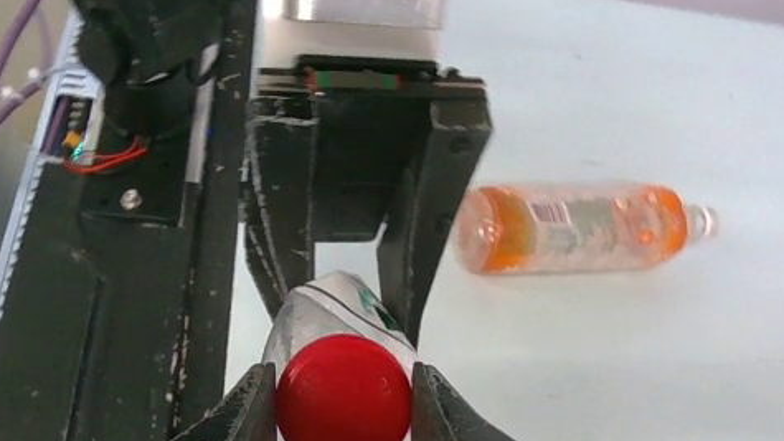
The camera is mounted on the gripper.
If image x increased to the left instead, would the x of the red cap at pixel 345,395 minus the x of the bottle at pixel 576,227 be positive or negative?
positive
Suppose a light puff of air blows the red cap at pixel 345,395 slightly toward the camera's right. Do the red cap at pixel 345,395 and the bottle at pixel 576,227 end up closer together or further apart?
closer together
